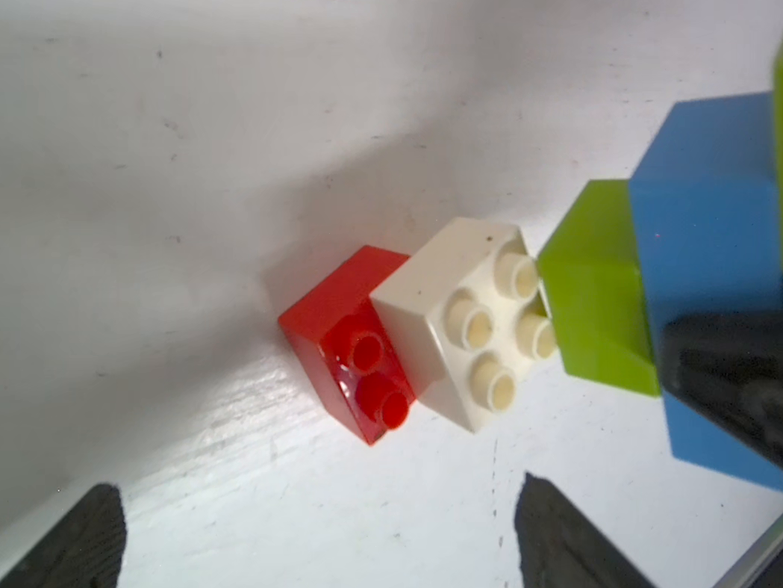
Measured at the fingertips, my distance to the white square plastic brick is 4.4 cm.
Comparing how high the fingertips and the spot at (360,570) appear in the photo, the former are higher.
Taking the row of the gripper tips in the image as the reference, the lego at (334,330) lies above it.
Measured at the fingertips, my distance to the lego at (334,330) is 3.2 cm.
